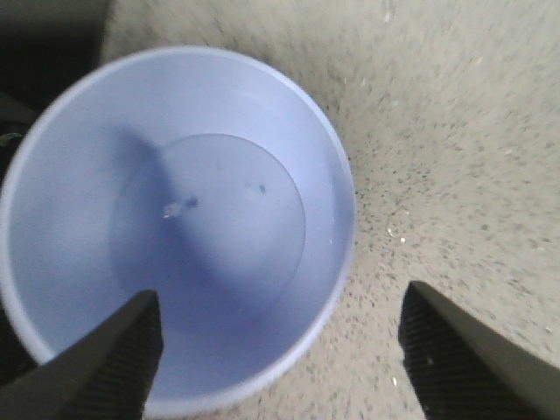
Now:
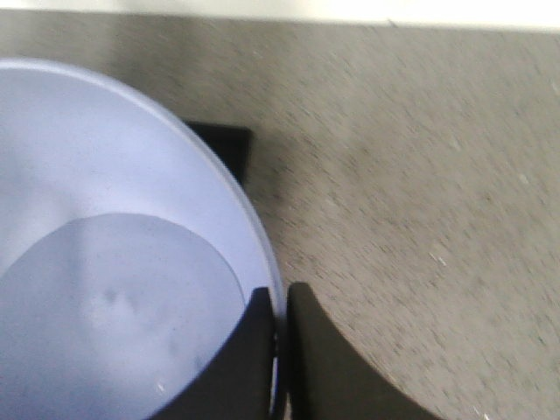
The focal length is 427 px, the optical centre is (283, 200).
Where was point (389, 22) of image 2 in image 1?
out of view
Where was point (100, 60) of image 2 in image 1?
out of view
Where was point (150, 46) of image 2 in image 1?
out of view
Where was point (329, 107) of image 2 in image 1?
out of view
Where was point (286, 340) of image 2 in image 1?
on the gripper
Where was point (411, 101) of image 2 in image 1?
out of view
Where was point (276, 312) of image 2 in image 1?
on the gripper
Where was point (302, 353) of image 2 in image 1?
on the gripper
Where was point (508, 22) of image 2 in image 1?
out of view
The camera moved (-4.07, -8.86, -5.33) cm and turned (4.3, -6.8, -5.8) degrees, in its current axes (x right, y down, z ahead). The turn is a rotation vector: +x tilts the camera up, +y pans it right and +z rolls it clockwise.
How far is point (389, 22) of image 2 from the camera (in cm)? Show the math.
Same point in image 1: out of view, so can't triangulate
Depth by eye ~ 37.5 cm
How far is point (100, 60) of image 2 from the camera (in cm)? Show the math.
Same point in image 1: out of view, so can't triangulate
Depth by eye ~ 40.8 cm
